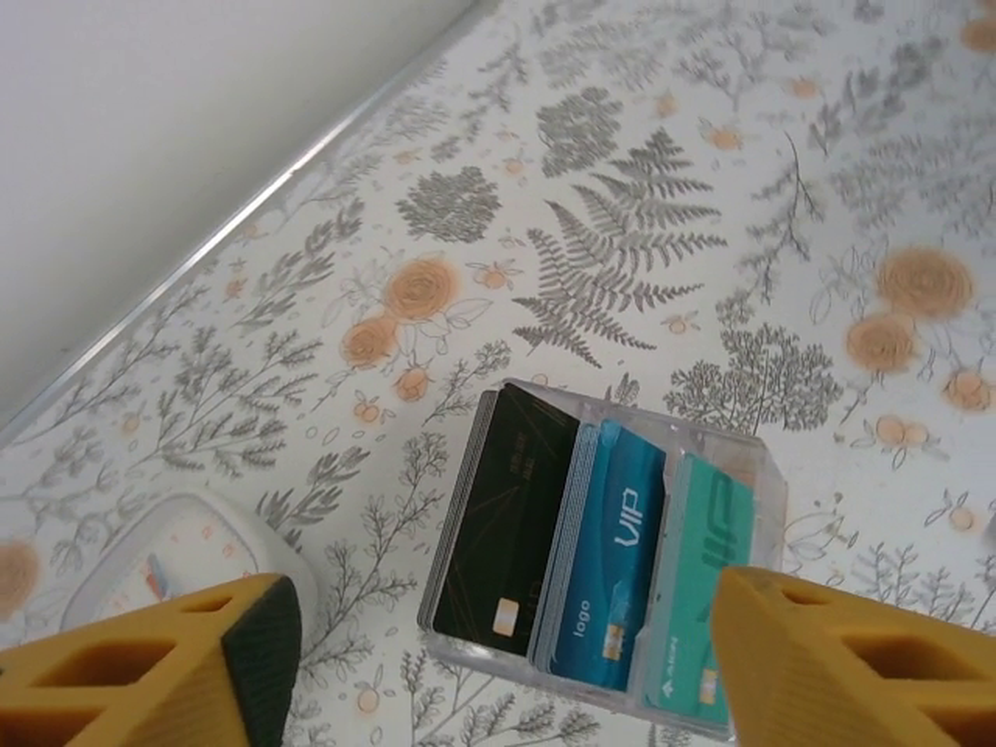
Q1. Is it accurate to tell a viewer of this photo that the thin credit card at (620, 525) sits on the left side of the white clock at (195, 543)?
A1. No

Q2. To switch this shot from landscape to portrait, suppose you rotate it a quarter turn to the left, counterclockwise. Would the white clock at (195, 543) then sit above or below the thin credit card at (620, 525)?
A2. Below

